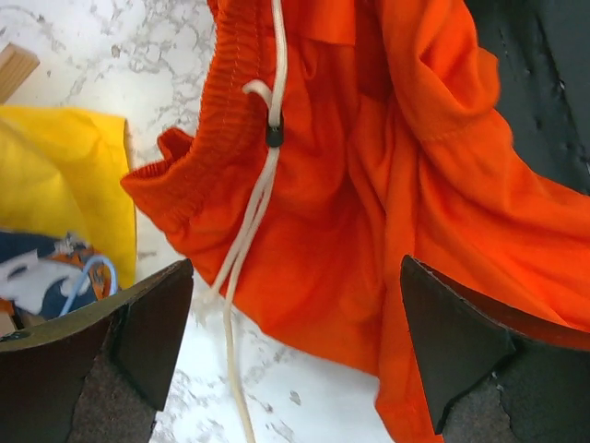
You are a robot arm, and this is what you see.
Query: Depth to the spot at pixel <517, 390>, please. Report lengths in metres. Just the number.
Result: 0.070
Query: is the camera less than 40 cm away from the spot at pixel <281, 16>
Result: Yes
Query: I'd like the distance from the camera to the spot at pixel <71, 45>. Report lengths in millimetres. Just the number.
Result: 342
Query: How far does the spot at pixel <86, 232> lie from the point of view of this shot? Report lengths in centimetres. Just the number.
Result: 28.5
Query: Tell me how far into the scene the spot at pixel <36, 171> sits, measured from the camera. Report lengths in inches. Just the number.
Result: 9.8
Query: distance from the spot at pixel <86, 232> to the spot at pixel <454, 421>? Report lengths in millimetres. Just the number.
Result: 287
